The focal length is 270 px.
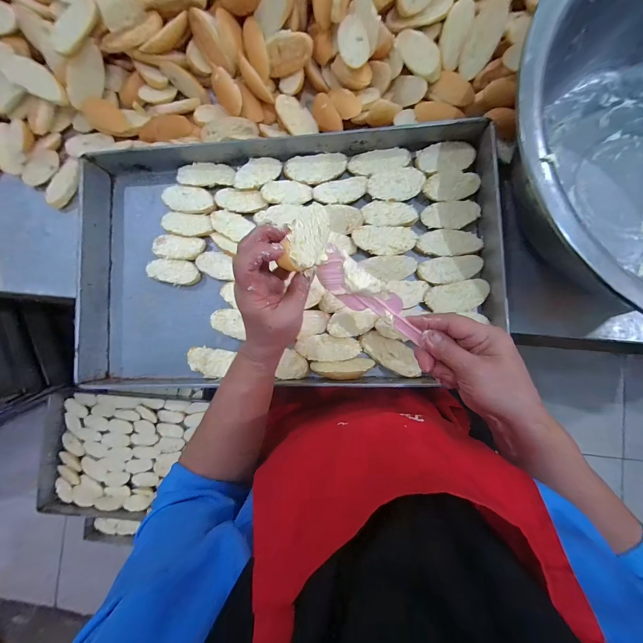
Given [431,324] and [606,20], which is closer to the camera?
[431,324]

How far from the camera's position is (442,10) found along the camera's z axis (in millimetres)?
391

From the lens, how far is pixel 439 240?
0.402 m

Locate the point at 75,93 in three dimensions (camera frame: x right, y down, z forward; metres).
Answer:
(-0.403, -0.374, 0.448)

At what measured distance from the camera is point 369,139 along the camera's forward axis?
0.405m

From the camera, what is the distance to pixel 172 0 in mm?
402

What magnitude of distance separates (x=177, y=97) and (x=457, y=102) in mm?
452

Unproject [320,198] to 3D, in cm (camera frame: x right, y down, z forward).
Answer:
(-0.2, -18.6, 41.5)

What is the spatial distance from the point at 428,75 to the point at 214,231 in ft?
1.261

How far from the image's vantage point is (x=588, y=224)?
1.316ft

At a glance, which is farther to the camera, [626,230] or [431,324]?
[626,230]

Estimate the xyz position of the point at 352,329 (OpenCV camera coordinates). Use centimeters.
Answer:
(4.5, 1.1, 40.2)

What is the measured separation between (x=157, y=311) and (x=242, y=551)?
39.4 cm

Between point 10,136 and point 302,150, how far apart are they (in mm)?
506

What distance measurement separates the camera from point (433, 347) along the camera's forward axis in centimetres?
25.9

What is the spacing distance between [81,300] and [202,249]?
7.68 inches

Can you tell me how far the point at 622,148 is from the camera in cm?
40.3

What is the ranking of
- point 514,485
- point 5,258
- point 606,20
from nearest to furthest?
point 514,485 < point 606,20 < point 5,258

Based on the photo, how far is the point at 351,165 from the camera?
42.4 cm

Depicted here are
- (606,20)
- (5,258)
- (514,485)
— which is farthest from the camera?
(5,258)

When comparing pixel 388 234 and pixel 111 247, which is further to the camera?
pixel 111 247

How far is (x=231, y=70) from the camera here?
0.438 metres

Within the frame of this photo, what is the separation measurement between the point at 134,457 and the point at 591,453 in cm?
163.8
